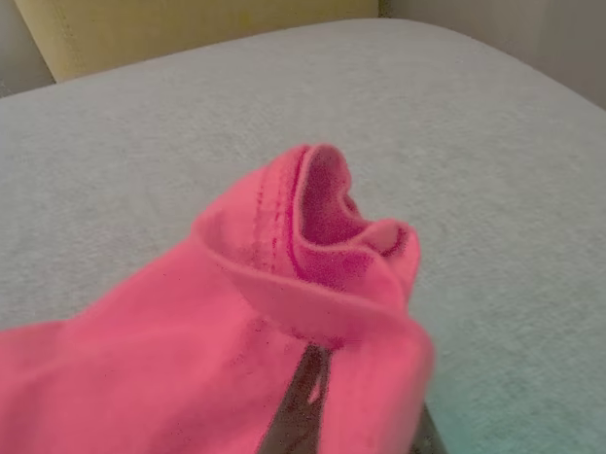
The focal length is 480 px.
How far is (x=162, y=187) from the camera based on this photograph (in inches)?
8.24

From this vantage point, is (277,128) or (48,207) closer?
(48,207)

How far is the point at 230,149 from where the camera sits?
228mm

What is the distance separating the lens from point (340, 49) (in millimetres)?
322

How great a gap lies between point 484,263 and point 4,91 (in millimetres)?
461

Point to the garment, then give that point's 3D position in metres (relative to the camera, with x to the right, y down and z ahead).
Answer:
(65, 439), at (-0.060, 0.053, 0.118)

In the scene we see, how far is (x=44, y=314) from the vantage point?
0.161 meters

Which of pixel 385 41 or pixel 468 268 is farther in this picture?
pixel 385 41

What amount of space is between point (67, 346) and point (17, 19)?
19.81 inches

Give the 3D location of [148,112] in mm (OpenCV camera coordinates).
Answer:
(-78, -57, 263)

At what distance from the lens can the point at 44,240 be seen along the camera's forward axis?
0.188 metres

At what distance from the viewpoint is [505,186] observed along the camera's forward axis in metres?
0.202

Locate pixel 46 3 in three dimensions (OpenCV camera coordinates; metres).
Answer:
(-0.191, -0.166, 0.401)

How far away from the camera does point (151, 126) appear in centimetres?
25.0

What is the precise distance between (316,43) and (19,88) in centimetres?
29.9

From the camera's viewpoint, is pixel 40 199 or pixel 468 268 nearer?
pixel 468 268

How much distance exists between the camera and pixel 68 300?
16.5 cm

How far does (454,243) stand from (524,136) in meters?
0.090
